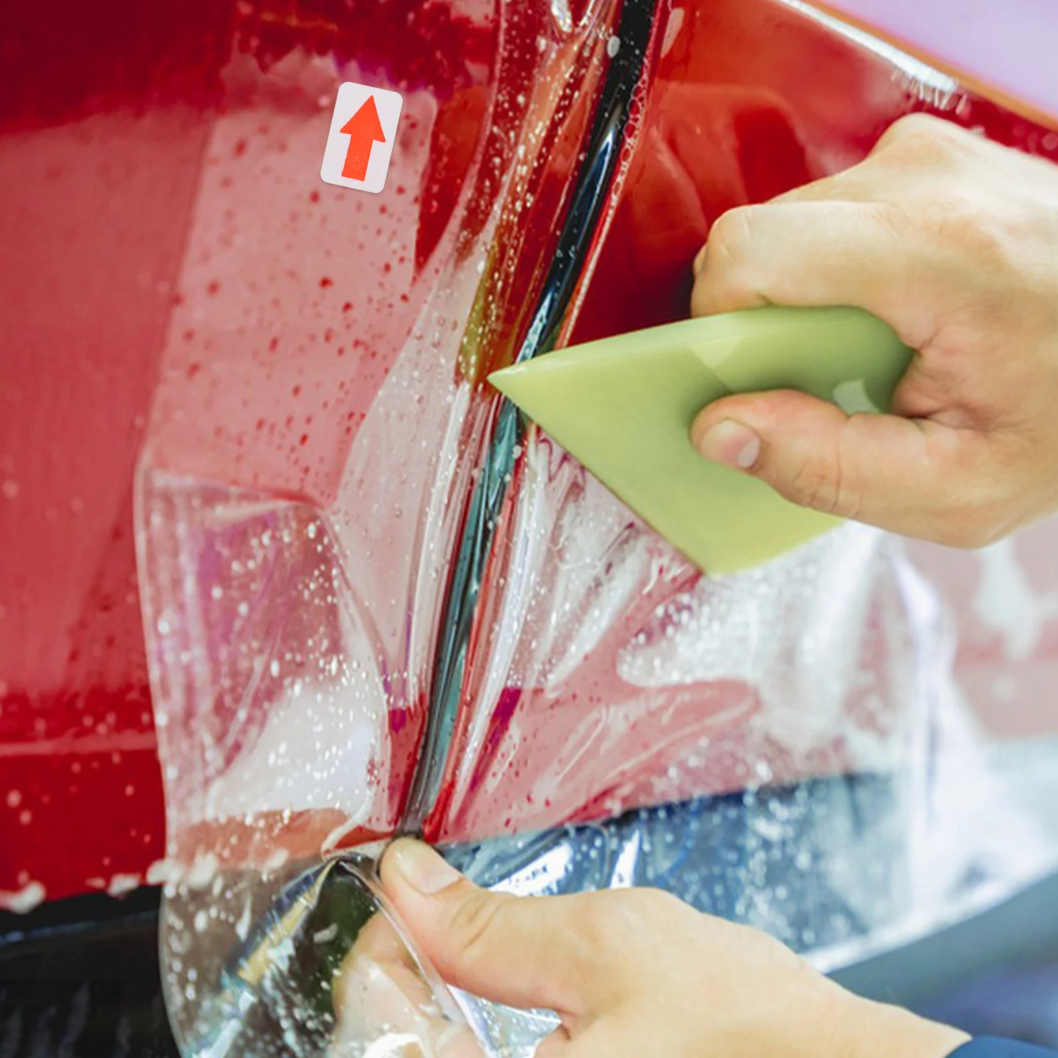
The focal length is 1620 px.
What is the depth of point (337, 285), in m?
0.34
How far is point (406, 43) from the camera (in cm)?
33.8
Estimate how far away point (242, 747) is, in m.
0.34
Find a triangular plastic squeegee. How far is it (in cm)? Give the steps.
Location: (668, 396)
Endpoints: (557, 440), (902, 373)
Apparent span = sqrt((902 - 557)^2 + (440 - 373)^2) = 351 px
Physical span ≈ 7.6 cm
Depth = focal length * physical span / apparent span = 1620 * 7.6 / 351 = 35.1 cm
